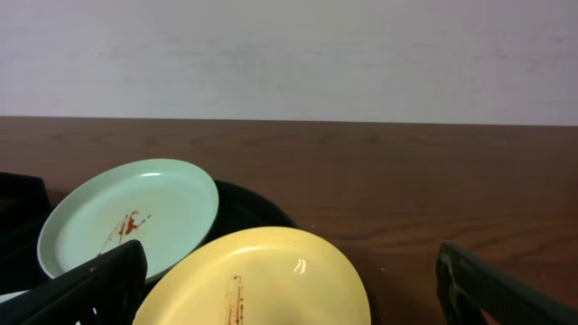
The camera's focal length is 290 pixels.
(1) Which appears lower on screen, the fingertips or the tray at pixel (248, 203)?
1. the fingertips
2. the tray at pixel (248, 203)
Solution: 1
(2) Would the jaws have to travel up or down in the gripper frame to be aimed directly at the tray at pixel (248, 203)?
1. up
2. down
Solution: 2
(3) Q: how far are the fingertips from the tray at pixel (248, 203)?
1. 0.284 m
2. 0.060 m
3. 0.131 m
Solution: 1
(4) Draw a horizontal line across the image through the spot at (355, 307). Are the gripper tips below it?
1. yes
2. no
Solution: 2
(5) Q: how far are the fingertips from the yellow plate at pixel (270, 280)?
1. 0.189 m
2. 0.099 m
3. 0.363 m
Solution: 1
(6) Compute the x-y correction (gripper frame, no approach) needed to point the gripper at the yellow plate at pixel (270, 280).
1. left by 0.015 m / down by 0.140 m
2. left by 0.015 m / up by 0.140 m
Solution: 1
